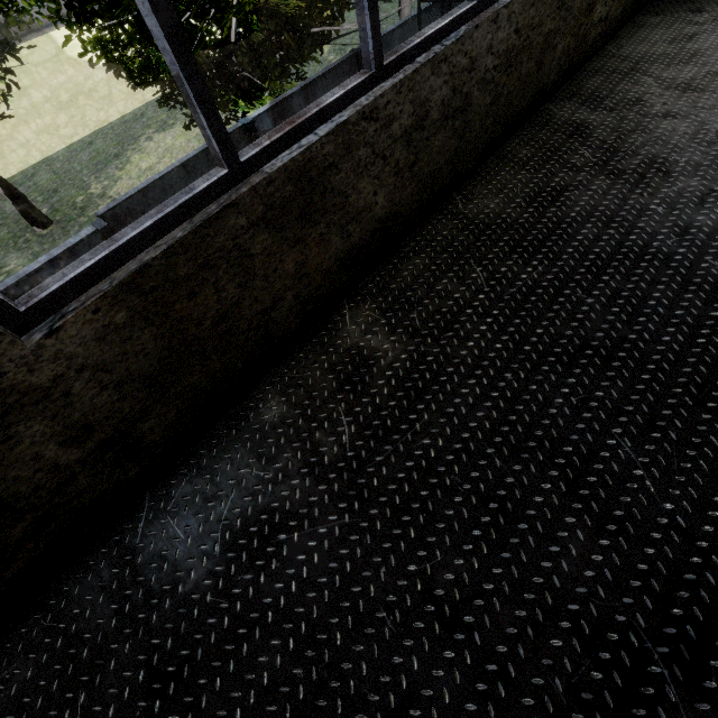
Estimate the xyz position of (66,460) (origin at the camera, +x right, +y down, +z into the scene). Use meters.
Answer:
(-1.13, 0.39, 1.39)

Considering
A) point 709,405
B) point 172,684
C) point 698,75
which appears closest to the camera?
point 172,684

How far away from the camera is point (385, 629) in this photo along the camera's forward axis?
131 cm

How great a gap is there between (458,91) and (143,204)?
5.09 meters

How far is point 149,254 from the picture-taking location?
4.26ft

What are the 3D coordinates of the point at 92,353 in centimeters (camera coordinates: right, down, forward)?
(-95, -2, 128)

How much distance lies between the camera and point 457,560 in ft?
4.55

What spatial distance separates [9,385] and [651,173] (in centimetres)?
360

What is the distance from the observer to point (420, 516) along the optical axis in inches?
58.9

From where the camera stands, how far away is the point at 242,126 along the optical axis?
5969mm

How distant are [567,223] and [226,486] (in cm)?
253

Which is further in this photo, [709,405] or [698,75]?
[698,75]

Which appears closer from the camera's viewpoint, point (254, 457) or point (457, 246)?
point (254, 457)

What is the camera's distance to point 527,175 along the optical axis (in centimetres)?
265

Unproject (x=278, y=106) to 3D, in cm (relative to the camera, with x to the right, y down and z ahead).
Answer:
(-140, -442, 627)

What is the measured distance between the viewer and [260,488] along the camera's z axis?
1.69 meters

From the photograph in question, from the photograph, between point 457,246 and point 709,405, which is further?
point 457,246

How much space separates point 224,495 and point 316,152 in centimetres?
163

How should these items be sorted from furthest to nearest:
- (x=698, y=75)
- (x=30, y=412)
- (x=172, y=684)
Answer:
(x=698, y=75) > (x=172, y=684) > (x=30, y=412)

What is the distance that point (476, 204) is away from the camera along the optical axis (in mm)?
2570

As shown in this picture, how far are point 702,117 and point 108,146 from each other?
2175 centimetres

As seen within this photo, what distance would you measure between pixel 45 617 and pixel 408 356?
2011 millimetres

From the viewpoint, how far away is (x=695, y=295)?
1.85 m
